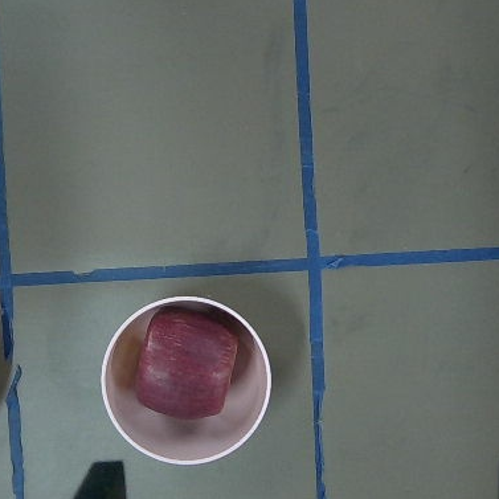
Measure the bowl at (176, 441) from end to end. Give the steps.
True span ~ 12.1 cm
Edges: (101, 380), (270, 380)
Span in the image = 270 - 101 = 169 px
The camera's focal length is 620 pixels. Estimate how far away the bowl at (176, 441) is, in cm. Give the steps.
Distance = focal length * true span / span in the image = 620 * 12.1 / 169 = 44.4 cm
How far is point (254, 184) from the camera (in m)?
0.48
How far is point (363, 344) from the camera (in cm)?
48.9
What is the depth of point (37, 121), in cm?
48.2
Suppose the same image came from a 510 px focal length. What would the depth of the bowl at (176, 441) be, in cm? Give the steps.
Distance = focal length * true span / span in the image = 510 * 12.1 / 169 = 36.5 cm
